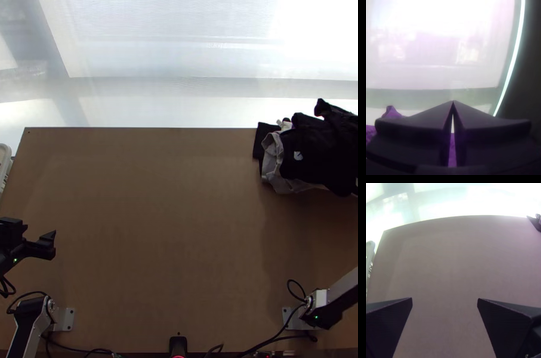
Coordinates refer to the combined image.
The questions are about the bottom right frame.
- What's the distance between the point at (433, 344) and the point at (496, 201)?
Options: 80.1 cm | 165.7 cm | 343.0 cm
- 80.1 cm
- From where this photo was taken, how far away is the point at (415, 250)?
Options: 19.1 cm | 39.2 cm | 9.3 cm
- 39.2 cm
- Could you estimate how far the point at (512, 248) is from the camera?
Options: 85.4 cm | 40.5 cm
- 40.5 cm
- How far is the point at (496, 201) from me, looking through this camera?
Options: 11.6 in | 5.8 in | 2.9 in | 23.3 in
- 23.3 in
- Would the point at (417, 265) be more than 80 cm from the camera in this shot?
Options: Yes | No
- No
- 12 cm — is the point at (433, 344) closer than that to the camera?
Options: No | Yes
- No
